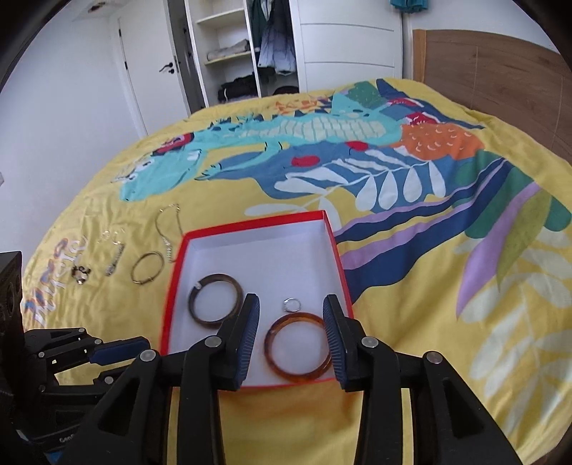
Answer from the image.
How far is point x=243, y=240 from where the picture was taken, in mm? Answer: 313 mm
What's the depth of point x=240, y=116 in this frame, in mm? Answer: 794 mm
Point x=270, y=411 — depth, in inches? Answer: 6.5 in
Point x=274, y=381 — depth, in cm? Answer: 19.2 cm
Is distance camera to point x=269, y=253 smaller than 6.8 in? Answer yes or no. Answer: no
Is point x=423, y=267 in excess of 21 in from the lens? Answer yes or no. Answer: no
